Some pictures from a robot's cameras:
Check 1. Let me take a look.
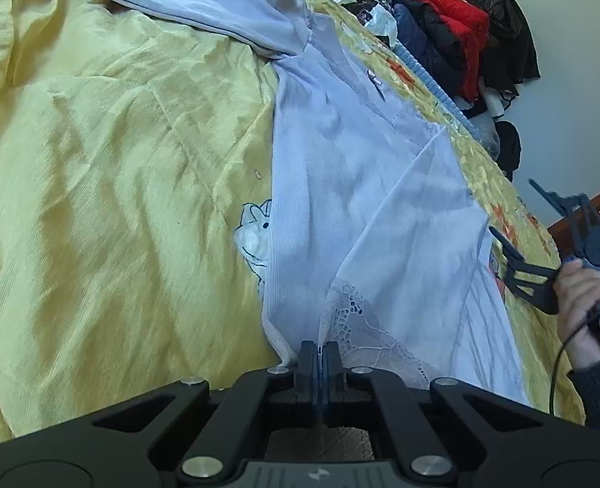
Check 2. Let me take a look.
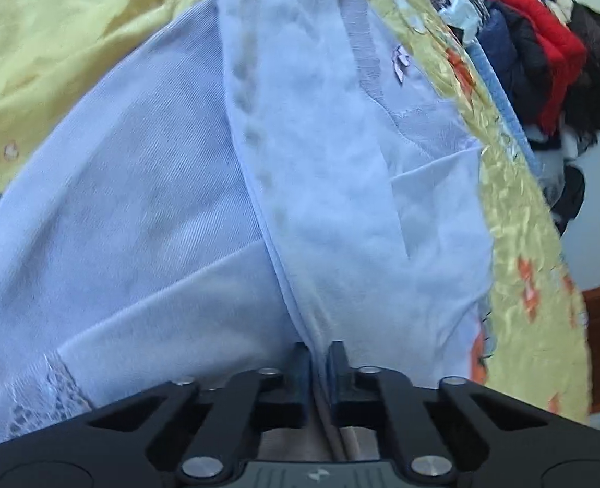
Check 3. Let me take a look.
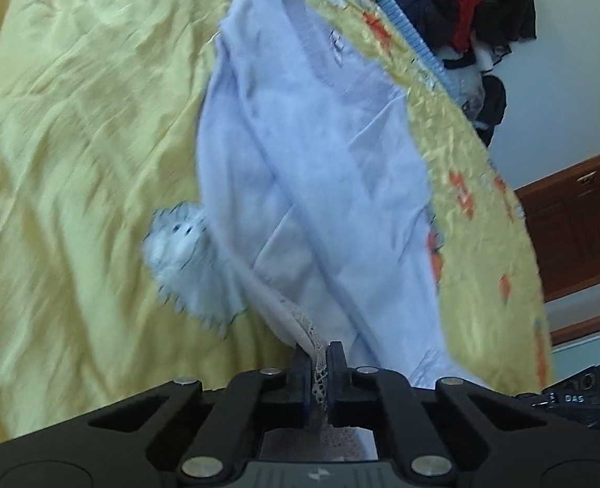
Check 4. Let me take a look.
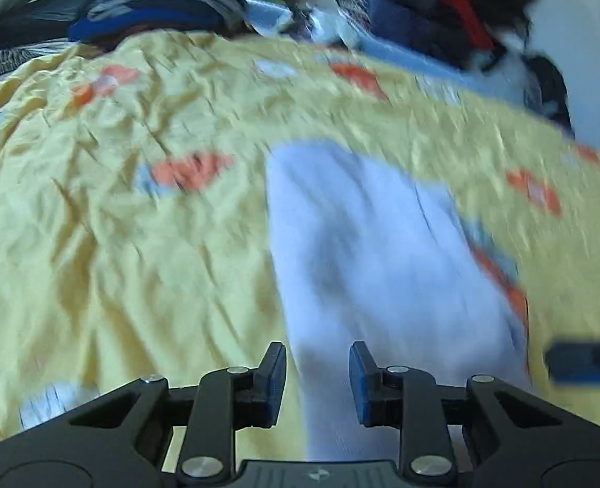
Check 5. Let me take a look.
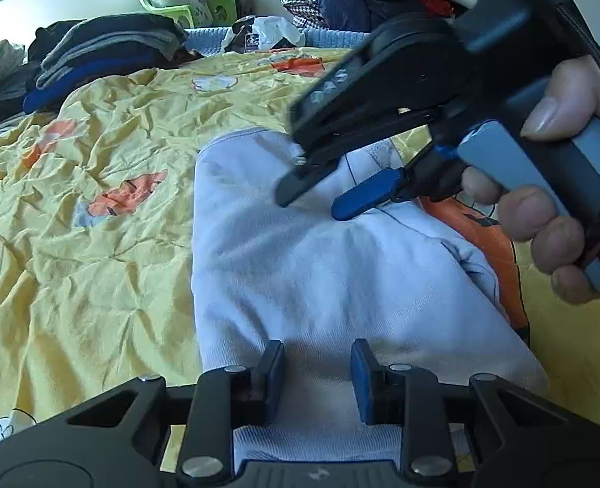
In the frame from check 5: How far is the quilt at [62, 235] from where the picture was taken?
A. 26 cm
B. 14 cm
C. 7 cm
A
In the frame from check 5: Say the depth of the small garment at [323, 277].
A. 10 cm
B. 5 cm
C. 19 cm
C
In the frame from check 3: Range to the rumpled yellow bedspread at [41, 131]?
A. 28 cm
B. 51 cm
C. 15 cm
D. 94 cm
C
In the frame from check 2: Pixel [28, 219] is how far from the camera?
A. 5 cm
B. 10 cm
B
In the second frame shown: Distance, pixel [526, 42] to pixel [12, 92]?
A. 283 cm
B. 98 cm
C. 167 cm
C
